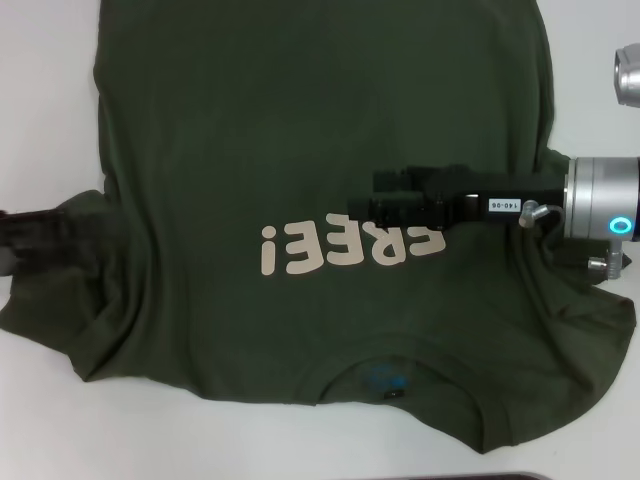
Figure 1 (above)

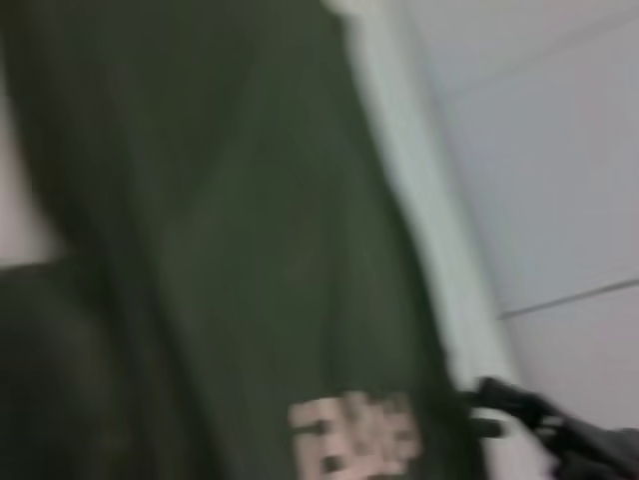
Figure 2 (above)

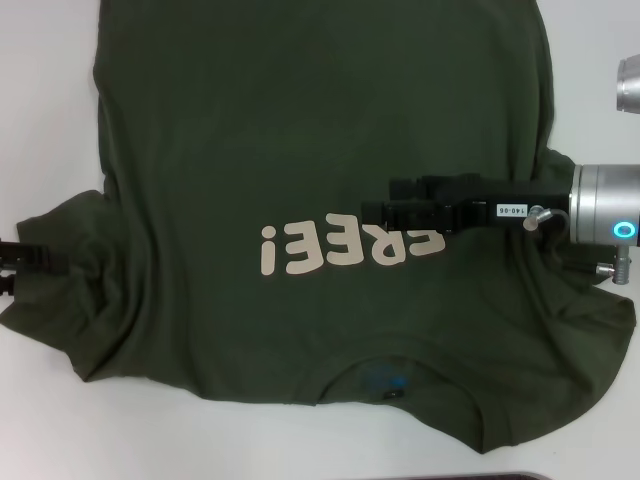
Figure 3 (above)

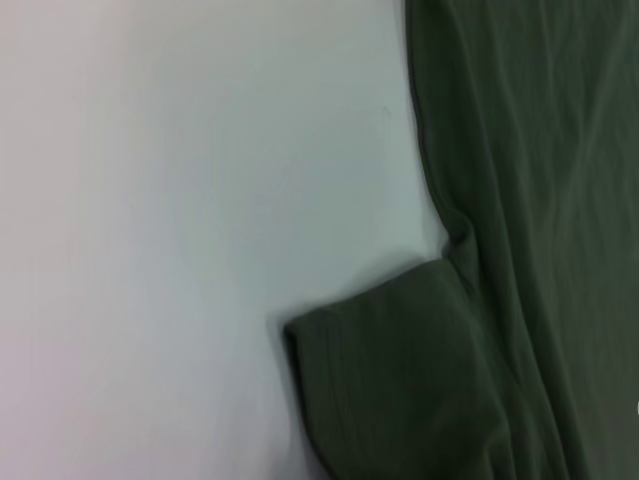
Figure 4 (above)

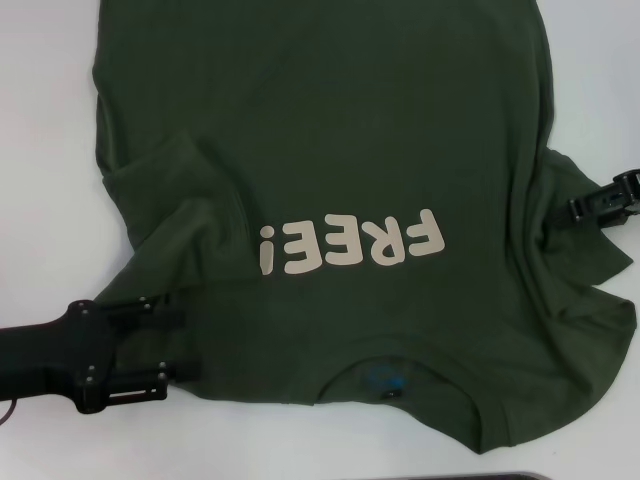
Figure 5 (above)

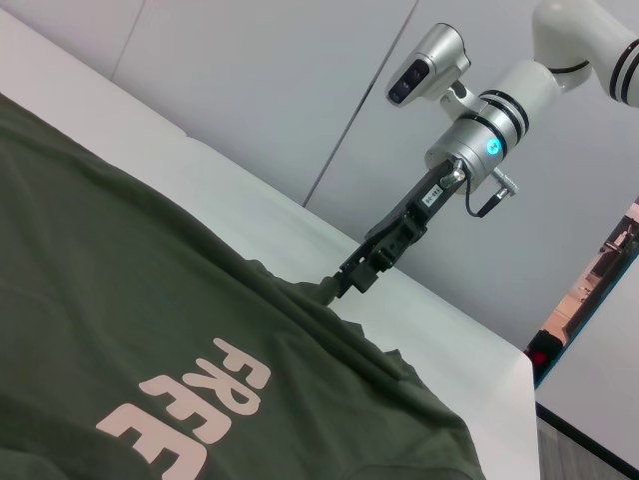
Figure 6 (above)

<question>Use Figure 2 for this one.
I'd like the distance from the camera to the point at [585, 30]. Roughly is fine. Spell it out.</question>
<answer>Ninety-five centimetres.</answer>
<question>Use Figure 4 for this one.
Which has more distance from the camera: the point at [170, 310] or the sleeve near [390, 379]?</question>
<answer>The sleeve near [390, 379].</answer>
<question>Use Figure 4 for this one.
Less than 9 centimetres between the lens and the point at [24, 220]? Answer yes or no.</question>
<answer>No.</answer>
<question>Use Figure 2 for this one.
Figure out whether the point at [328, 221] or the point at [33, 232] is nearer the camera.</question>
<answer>The point at [33, 232].</answer>
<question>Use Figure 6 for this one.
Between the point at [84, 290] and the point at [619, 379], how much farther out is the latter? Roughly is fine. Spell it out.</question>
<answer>One hundred eighty-four centimetres.</answer>
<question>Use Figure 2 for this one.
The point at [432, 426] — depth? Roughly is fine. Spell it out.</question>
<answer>Forty-eight centimetres.</answer>
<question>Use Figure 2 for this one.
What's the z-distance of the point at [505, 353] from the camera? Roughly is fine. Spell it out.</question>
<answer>Seventy-nine centimetres.</answer>
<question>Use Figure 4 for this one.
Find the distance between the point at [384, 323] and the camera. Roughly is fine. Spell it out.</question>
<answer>Twenty-one centimetres.</answer>
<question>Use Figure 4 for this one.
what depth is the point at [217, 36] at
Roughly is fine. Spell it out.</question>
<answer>Twenty centimetres.</answer>
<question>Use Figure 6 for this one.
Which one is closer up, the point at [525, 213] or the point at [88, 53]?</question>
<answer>The point at [525, 213].</answer>
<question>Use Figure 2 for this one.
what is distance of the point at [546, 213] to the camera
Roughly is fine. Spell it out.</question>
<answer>Ninety-three centimetres.</answer>
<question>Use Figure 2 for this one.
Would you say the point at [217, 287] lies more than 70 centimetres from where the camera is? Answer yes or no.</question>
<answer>No.</answer>
